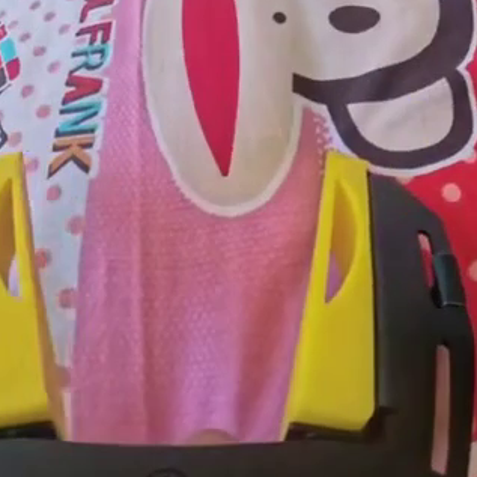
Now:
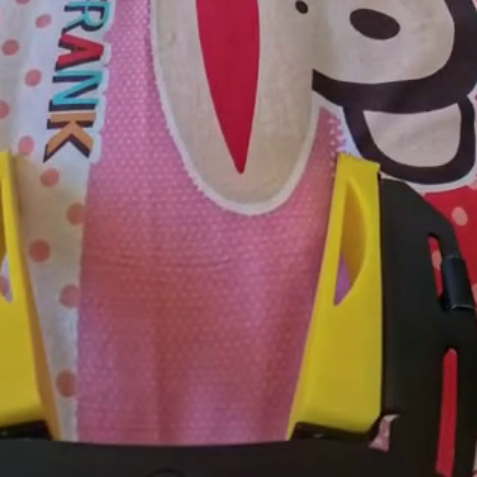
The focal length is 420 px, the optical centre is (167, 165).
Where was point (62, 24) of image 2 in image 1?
[69, 67]
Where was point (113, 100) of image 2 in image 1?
[110, 123]
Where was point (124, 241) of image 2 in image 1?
[116, 247]
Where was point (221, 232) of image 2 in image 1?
[204, 232]
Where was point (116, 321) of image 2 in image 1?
[108, 318]
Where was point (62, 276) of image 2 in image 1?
[62, 280]
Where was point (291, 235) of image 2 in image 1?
[271, 232]
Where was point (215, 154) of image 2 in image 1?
[201, 162]
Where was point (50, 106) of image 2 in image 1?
[56, 133]
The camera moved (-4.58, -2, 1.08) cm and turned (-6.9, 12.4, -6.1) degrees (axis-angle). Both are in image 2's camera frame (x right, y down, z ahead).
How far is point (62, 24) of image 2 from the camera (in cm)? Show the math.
Same point in image 1: (69, 67)
Lens distortion: too large to triangulate
Estimated depth ≈ 20.7 cm
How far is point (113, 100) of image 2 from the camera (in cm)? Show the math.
Same point in image 1: (110, 123)
Lens distortion: small
With the camera's turn undone = (110, 123) rotated by (6.9, -12.4, 6.1) degrees = (19, 56)
Disparity in x = 19 − 113 = -94 px
Pixels from centre = 19 − 167 = -148 px
Depth = (focal length × move right − pixels from centre × move ahead) / disparity = (420 × (-4.58) − (-148) × 1.08) / (-94) = (-1923.6 − (-159.84)) / (-94) = -1763.76 / (-94) = 18.8 cm
